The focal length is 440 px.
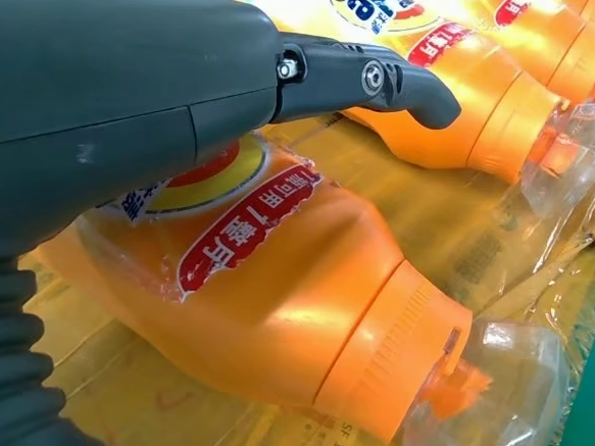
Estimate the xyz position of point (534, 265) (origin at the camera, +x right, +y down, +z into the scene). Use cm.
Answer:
(12.3, 2.2, 22.1)

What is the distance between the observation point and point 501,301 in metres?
0.205

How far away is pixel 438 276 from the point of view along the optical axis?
20.7 centimetres

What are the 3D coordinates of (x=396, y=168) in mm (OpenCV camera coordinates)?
(55, -30, 244)

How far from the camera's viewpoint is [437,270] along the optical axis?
208 millimetres

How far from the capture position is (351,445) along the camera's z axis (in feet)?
0.509

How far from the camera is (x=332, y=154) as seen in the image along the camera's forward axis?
0.796 ft

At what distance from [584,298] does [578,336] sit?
0.080 feet

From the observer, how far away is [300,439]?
0.154 metres

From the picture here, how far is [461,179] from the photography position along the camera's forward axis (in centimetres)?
24.7

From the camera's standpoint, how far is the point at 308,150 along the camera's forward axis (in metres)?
0.242

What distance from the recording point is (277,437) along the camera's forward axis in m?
0.153

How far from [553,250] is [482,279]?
0.053 m

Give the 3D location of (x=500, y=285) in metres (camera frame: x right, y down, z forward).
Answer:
(0.100, 0.031, 0.211)

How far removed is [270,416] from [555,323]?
0.471 feet
